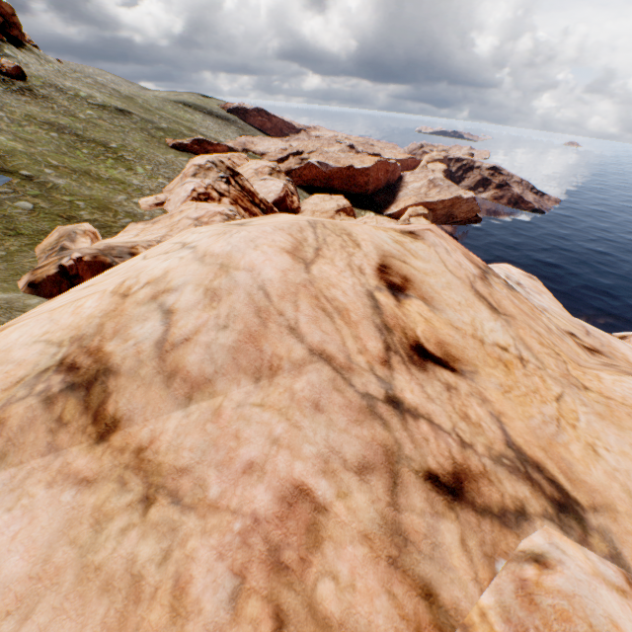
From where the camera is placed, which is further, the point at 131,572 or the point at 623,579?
the point at 623,579

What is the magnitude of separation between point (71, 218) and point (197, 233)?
32.0 meters

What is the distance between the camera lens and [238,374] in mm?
3648

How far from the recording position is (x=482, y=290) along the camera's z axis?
22.7 feet

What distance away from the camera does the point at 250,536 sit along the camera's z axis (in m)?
2.57

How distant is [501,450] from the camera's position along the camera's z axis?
3.61 m

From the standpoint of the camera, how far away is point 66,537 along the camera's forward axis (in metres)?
2.60

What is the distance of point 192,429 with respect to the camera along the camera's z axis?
325 cm

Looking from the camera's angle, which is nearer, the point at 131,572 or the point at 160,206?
the point at 131,572

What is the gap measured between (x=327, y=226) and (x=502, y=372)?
3979 millimetres

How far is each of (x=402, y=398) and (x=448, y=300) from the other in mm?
3013

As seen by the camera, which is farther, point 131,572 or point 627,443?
point 627,443

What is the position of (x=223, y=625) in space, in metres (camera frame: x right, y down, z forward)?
(-0.65, 2.17, 2.21)

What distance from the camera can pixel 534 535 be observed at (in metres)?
2.91

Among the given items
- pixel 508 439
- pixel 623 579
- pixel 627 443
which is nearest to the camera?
pixel 623 579

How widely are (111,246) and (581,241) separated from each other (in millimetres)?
99475

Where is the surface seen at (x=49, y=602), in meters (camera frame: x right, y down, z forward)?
(-1.95, 2.10, 2.31)

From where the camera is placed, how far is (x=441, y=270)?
6.85 m

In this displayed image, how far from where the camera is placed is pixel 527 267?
2517 inches

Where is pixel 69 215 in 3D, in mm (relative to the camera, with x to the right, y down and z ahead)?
(-23622, -9610, 30297)

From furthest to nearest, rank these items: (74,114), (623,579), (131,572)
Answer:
(74,114), (623,579), (131,572)

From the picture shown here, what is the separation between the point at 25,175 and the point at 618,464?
46.2 meters

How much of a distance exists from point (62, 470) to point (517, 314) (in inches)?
315
